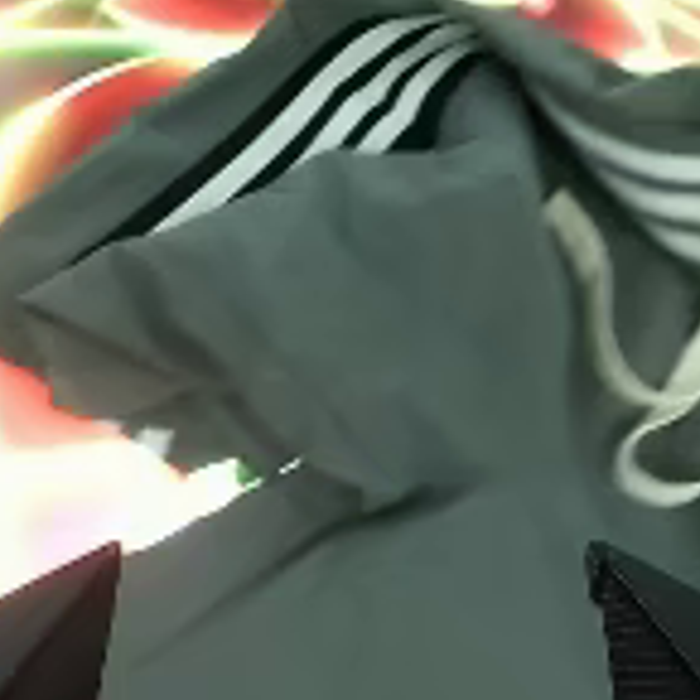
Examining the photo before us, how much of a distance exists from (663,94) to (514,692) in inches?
9.46

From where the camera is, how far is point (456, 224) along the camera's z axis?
0.45 meters

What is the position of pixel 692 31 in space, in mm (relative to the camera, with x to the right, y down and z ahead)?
(156, -146, 537)

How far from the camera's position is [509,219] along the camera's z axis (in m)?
0.45

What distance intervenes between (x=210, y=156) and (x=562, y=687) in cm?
24.5

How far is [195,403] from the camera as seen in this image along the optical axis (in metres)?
0.42

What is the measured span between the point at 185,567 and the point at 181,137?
0.17 meters

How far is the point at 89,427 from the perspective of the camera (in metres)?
0.42

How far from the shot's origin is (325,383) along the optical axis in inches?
16.45

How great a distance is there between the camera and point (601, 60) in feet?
1.61

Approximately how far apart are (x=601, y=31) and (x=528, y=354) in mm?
169

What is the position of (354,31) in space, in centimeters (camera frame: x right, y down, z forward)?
(0.2, -13.6, 50.0)

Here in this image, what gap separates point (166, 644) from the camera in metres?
0.40

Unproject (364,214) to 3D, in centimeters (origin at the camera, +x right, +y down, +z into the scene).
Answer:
(0.5, -5.2, 44.5)

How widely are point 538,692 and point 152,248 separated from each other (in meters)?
0.21

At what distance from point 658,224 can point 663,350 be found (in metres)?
0.05

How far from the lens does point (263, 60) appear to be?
48.6 cm

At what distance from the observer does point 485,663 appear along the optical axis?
1.368ft
